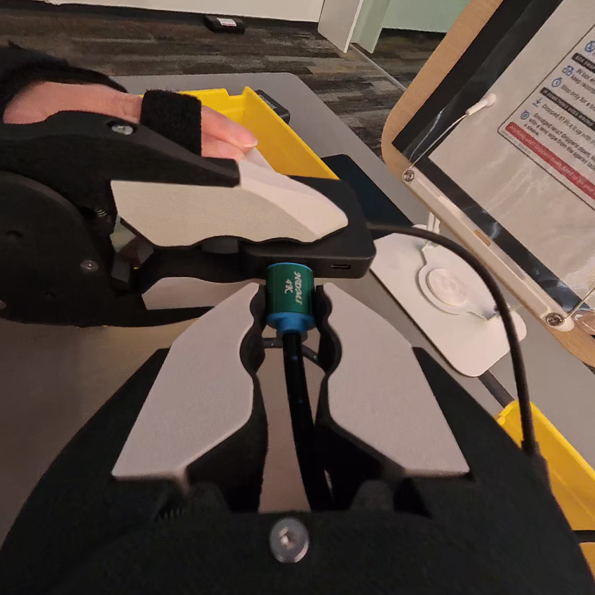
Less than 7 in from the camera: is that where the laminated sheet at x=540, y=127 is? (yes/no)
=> no
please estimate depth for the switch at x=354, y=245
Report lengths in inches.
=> 5.9 in
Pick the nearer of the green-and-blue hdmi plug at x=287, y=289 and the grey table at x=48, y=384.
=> the green-and-blue hdmi plug
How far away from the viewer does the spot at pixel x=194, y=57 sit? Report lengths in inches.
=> 86.8 in
